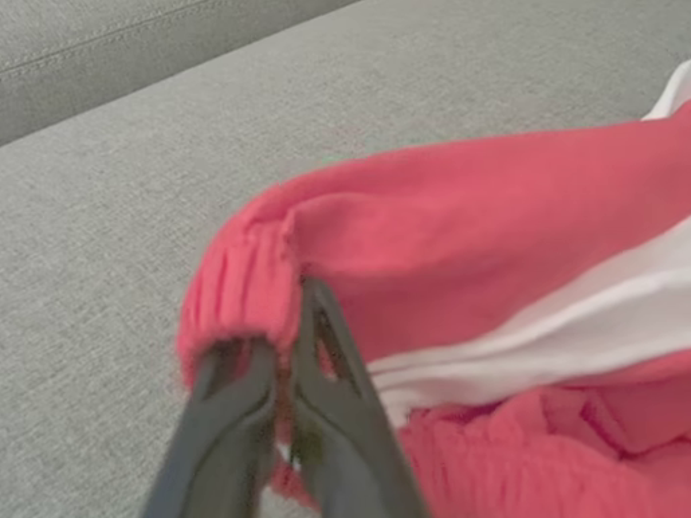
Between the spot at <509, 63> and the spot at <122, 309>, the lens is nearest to the spot at <122, 309>.
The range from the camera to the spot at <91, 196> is 25.4 centimetres.
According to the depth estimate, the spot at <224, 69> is 35.6 centimetres from the camera.
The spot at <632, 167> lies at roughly 16.3 centimetres from the camera.
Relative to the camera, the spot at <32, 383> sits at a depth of 18.7 centimetres.
